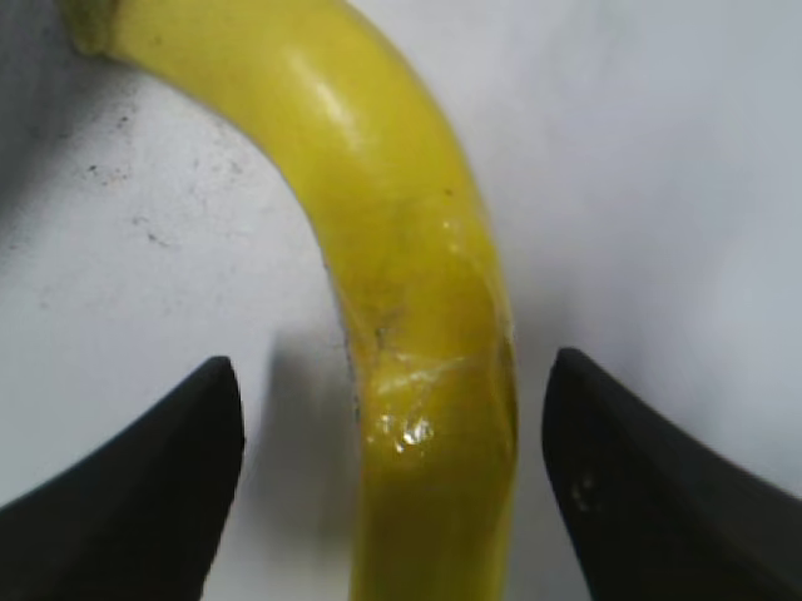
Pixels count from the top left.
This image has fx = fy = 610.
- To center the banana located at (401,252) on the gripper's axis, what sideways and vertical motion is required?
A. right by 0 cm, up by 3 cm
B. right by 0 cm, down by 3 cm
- A
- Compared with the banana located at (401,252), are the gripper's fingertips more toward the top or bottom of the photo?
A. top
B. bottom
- B
